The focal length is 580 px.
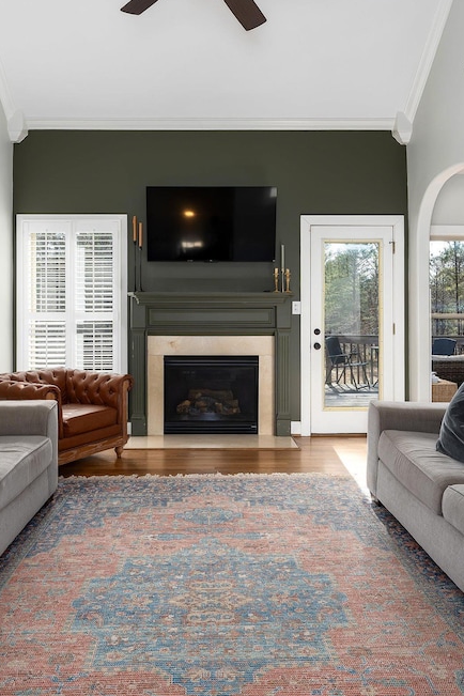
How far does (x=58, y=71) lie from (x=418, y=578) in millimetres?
4713

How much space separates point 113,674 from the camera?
6.68 feet

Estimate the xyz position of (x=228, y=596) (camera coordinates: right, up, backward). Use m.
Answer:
(-0.02, -1.05, -2.57)

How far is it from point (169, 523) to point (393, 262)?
3444mm

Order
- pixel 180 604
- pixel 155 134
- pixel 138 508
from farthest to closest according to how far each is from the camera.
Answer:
pixel 155 134, pixel 138 508, pixel 180 604

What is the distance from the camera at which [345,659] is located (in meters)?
2.15

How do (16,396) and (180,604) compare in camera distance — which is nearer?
(180,604)

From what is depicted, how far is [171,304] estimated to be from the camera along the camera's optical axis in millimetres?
5420

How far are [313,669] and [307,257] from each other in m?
4.03

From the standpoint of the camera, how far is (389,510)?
348 cm

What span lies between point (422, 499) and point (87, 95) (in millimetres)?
4381

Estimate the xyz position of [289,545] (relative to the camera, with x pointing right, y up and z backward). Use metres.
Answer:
(0.29, -1.01, -3.09)

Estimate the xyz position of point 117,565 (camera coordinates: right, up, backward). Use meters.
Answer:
(-0.55, -1.03, -2.84)

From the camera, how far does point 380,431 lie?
12.0 feet

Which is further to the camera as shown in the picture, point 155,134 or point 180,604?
point 155,134

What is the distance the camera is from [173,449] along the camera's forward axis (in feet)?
16.8

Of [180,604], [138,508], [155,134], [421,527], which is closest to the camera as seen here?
[180,604]

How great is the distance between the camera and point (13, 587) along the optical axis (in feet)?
8.58

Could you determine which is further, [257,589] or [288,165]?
[288,165]

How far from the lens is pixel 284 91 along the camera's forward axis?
202 inches

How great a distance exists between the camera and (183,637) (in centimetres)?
226

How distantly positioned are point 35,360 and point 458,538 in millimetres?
4146

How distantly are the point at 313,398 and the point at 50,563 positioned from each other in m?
3.34
